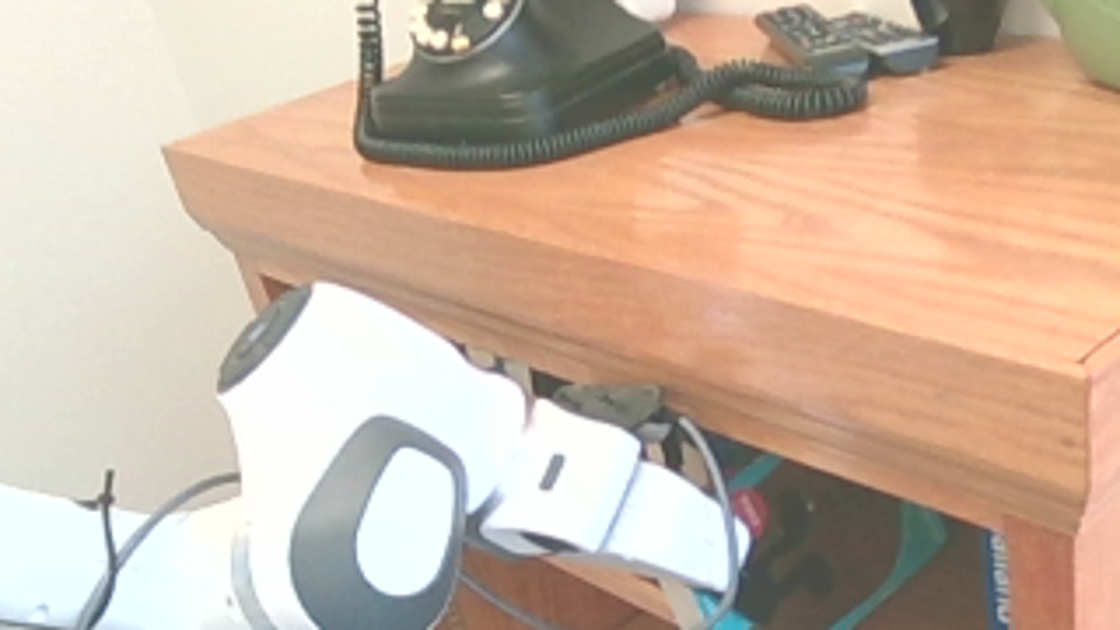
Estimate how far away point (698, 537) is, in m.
0.699
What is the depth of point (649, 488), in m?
0.693
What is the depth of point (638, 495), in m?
0.693
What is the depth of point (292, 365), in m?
0.621
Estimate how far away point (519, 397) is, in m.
0.707
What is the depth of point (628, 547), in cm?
68.6
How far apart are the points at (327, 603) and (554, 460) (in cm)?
14.3
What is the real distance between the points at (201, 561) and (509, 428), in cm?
16.1
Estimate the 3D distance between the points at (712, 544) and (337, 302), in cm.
21.7
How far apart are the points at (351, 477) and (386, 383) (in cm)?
5.3
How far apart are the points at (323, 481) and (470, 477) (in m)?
0.081
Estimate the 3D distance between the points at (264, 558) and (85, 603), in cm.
10.5
